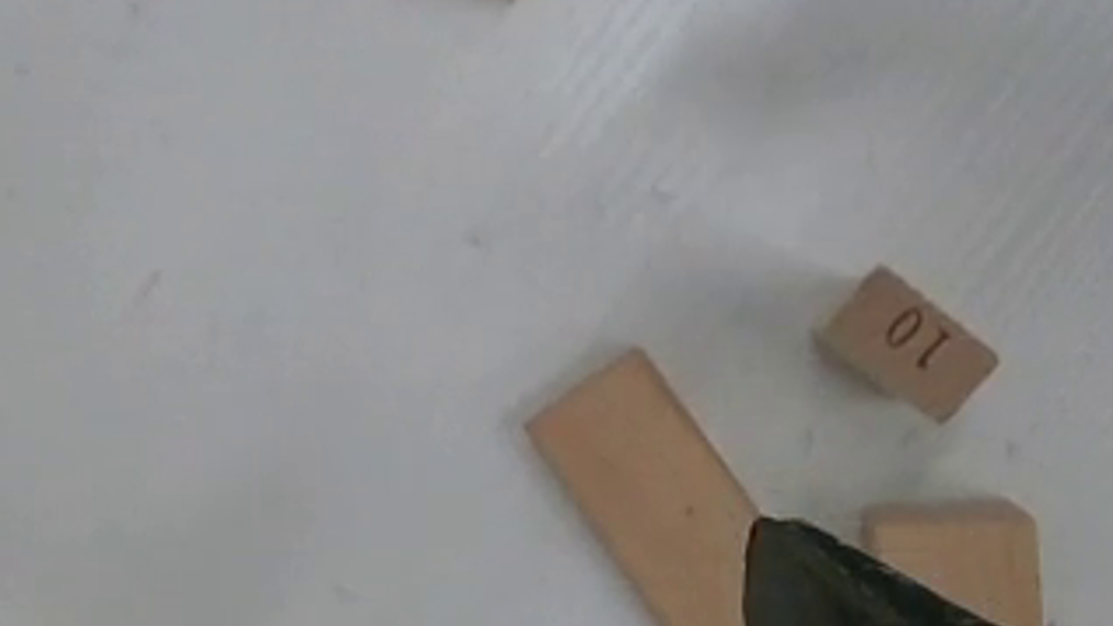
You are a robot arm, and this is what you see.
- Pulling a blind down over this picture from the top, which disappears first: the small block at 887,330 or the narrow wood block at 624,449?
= the small block
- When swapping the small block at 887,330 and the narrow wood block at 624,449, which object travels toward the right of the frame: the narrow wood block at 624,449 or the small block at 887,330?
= the narrow wood block
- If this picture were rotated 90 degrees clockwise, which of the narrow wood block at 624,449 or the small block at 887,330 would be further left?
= the narrow wood block
